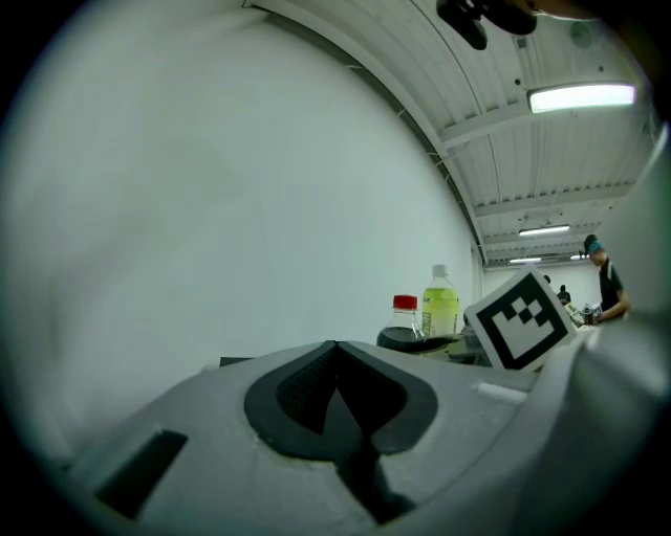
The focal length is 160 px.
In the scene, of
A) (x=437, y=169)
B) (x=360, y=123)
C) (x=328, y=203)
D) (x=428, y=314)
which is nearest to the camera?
(x=428, y=314)

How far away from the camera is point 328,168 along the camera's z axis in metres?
0.50

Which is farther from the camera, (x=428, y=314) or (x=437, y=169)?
(x=437, y=169)

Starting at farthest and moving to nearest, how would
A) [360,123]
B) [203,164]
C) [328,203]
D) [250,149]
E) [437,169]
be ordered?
[437,169], [360,123], [328,203], [250,149], [203,164]

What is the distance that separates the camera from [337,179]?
52.1 cm

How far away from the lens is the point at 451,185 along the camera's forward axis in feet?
6.05

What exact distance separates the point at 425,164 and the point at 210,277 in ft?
5.72

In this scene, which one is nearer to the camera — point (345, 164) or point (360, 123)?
point (345, 164)

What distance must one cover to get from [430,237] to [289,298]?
3.539 ft

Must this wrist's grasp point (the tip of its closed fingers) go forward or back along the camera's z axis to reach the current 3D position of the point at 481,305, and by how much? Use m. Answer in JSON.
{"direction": "back", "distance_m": 0.020}

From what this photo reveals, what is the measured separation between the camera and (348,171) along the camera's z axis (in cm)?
56.0

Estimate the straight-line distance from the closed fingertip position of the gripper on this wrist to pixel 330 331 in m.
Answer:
0.39

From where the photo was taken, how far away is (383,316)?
0.63m

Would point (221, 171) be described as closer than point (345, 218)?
Yes

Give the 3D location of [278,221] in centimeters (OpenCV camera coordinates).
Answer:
(-14.7, -11.3, 38.6)

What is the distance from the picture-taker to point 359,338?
21.07 inches

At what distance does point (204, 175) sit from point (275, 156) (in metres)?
0.20

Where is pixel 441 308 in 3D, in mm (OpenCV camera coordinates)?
(170, 70, 222)

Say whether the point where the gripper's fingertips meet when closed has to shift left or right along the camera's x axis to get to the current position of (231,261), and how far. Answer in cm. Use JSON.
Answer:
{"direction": "left", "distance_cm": 23.8}

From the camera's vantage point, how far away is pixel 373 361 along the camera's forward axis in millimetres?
79

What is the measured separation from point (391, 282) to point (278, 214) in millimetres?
535

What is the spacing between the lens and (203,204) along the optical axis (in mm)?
276

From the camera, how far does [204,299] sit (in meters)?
0.27

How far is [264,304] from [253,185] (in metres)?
0.29

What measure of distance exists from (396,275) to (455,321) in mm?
506

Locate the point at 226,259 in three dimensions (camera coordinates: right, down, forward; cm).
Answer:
(-23.8, -1.3, 30.7)

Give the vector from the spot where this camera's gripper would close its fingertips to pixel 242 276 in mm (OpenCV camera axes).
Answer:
(-217, -27, 216)
